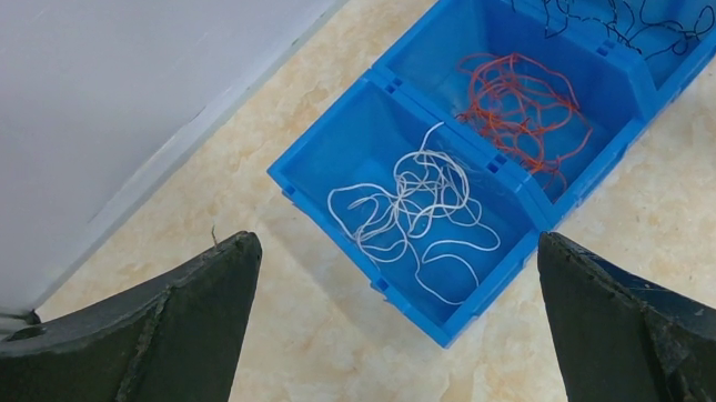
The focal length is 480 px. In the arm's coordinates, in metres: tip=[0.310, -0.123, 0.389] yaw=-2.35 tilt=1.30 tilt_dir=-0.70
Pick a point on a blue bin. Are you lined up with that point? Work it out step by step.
Blue bin: pixel (370, 129)
Going straight down, the gripper lands at: (503, 346)
Gap right in the picture ≈ -0.119 m
Gap up in the picture ≈ 0.229 m
Picture right, in the arm's axes = (cos(yaw), sin(yaw)) = (cos(-2.35), sin(-2.35)) = (-0.703, -0.711)
Picture up, in the arm's axes = (-sin(yaw), cos(yaw)) = (0.711, -0.703)
Move = gap right × picture right + gap up × picture up = -0.119 × (-0.703, -0.711) + 0.229 × (0.711, -0.703) = (0.246, -0.076) m
New position = tip + move = (0.310, -0.123) + (0.246, -0.076) = (0.556, -0.199) m
Distance to move = √(0.246² + (-0.076)²) = 0.257 m
Lined up (within 0.02 m)? 0.257 ≥ 0.02, so no
